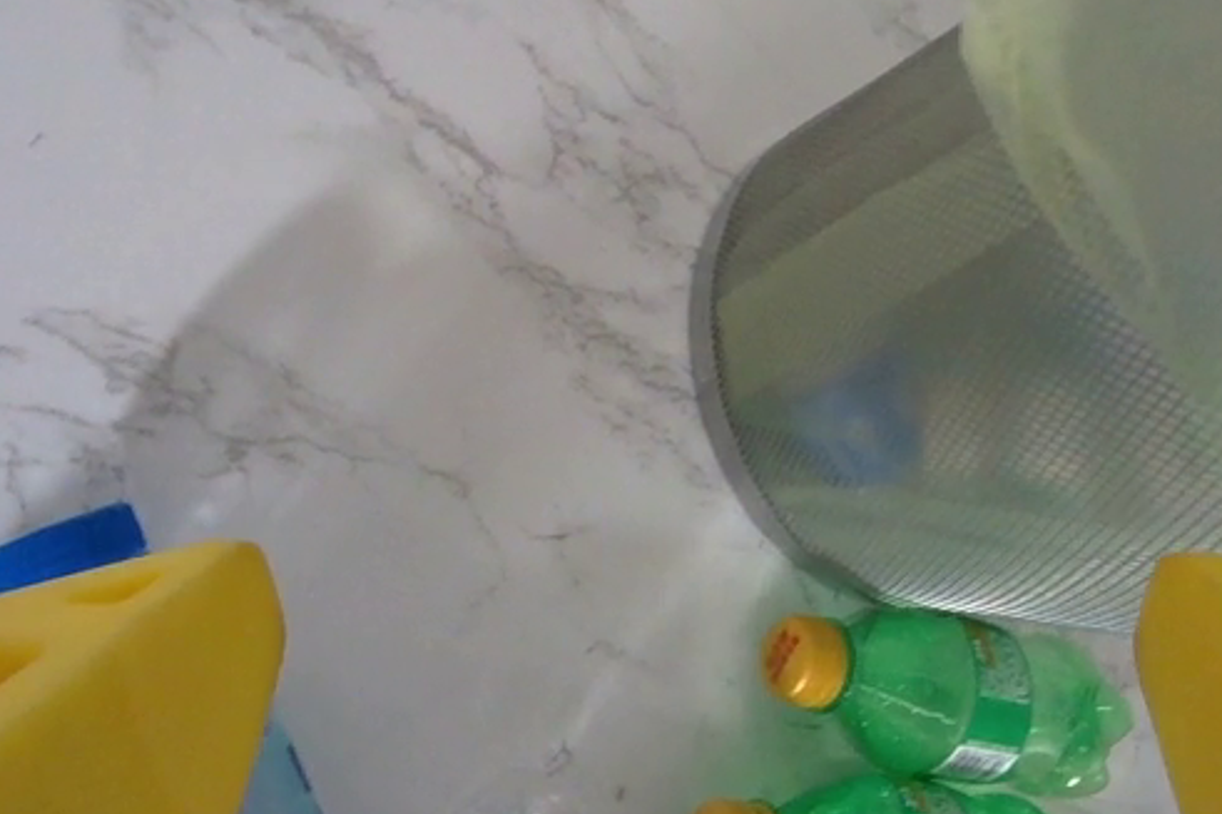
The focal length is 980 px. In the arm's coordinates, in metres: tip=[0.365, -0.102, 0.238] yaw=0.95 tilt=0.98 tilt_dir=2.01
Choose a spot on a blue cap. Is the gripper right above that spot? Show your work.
Blue cap: at (100, 536)
Where the gripper would land: (243, 586)
Gap right in the image ≈ -0.040 m
Gap up in the image ≈ 0.011 m
Image right, in the arm's axes = (cos(yaw), sin(yaw)) = (cos(0.95), sin(0.95)) = (0.582, 0.813)
Image up, in the arm's axes = (-sin(yaw), cos(yaw)) = (-0.813, 0.582)
Move = gap right * image right + gap up * image up = -0.040 * (0.582, 0.813) + 0.011 * (-0.813, 0.582) = (-0.032, -0.026) m
Goal = tip + move = (0.365, -0.102) + (-0.032, -0.026) = (0.333, -0.128) m
Distance to move = sqrt((-0.032)^2 + (-0.026)^2) = 0.041 m
Lined up (within 0.02 m)? 0.041 >= 0.02, so no
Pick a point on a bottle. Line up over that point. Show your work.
Bottle: at (937, 695)
Where the gripper would land: (243, 586)
Gap right in the image ≈ 0.217 m
Gap up in the image ≈ -0.034 m
Image right, in the arm's axes = (cos(yaw), sin(yaw)) = (cos(0.95), sin(0.95)) = (0.582, 0.813)
Image up, in the arm's axes = (-sin(yaw), cos(yaw)) = (-0.813, 0.582)
Move = gap right * image right + gap up * image up = 0.217 * (0.582, 0.813) + (-0.034) * (-0.813, 0.582) = (0.154, 0.157) m
Goal = tip + move = (0.365, -0.102) + (0.154, 0.157) = (0.519, 0.055) m
Distance to move = sqrt(0.154^2 + 0.157^2) = 0.220 m
Lined up before moving (within 0.02 m)? 0.220 >= 0.02, so no
